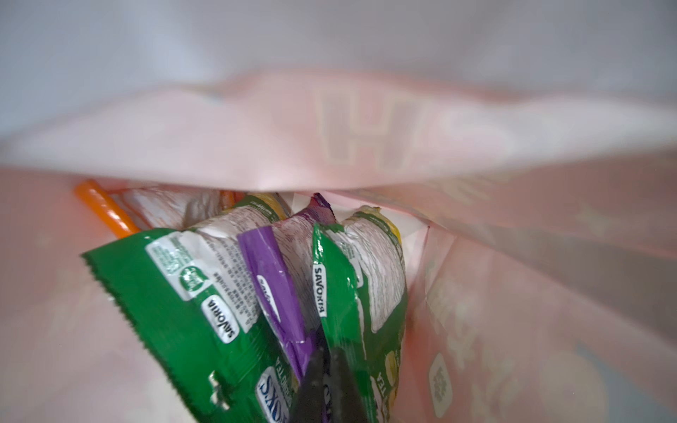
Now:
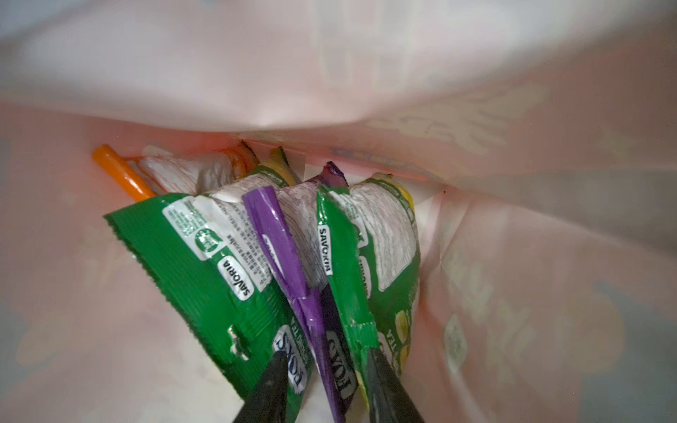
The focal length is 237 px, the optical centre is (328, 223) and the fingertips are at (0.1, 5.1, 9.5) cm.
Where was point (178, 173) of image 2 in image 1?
[164, 207]
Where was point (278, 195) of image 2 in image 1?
[273, 232]
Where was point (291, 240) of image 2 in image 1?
[291, 282]
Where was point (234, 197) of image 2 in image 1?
[223, 232]
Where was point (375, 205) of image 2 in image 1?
[368, 243]
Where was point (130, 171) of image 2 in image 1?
[114, 205]
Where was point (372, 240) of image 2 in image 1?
[367, 280]
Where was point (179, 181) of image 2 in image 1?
[165, 215]
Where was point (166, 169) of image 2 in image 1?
[152, 202]
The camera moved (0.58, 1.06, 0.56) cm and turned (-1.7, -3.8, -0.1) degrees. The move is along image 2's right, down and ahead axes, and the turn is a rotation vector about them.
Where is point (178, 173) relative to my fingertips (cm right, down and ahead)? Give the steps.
Same point in image 1: (164, 207)
Lens distortion: small, but non-square pixels can throw off triangulation
Depth by eye ≈ 13.8 cm
Right of the camera ≈ -8.7 cm
Down from the camera ≈ -2.7 cm
Offset = (right, down, depth) − fingertips = (-8.7, -2.7, 13.8) − (0.1, 5.1, 9.5) = (-8.8, -7.8, 4.3) cm
Between the fingers? no
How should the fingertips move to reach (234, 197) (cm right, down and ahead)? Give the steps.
Same point in image 1: (223, 232)
Lens distortion: small, but non-square pixels can throw off triangulation
Depth by eye ≈ 10.1 cm
Right of the camera = (x − centre x) × depth / focal length = (234 − 328) × 10.1 / 237 = -4.0 cm
Down from the camera = (y − centre y) × depth / focal length = (197 − 223) × 10.1 / 237 = -1.1 cm
Offset = (right, down, depth) − fingertips = (-4.0, -1.1, 10.1) − (0.1, 5.1, 9.5) = (-4.1, -6.2, 0.6) cm
Between the fingers? no
